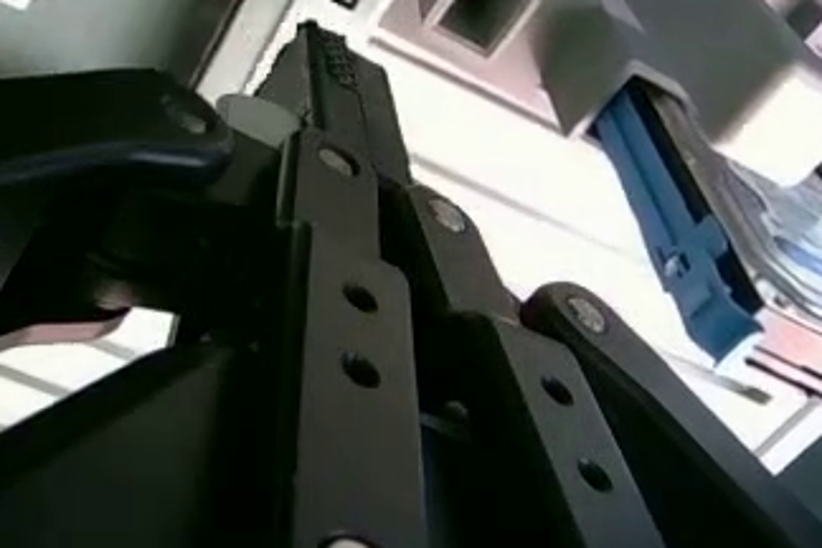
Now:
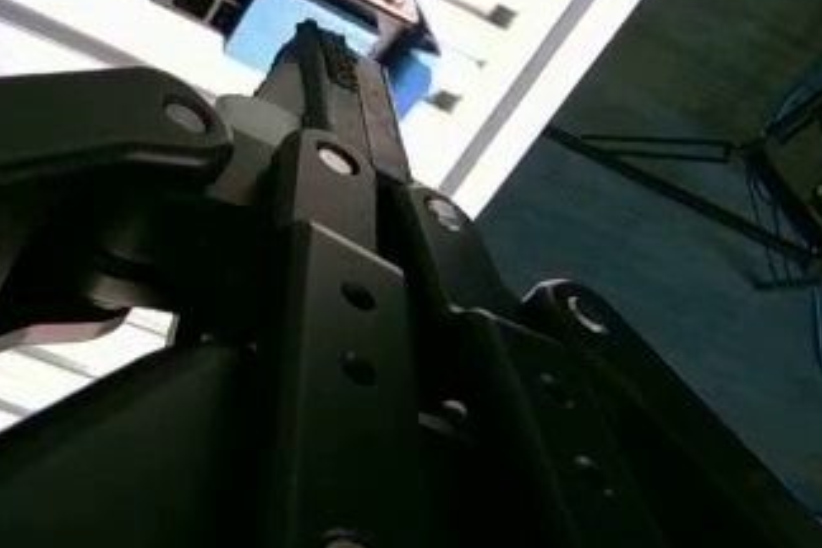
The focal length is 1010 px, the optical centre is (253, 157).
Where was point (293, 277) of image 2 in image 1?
on the gripper
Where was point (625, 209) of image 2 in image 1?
hidden
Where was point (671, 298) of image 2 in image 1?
hidden
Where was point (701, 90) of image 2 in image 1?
out of view
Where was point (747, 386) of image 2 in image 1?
out of view
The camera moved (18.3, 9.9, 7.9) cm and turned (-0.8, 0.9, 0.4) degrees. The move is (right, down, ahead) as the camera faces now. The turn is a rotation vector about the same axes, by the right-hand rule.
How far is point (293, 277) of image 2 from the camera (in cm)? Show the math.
In image 1: it moves with the camera, so can't triangulate
Estimated depth ≈ 9.6 cm
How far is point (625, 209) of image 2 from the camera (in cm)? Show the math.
In image 1: hidden, so can't triangulate
Estimated depth ≈ 140.3 cm
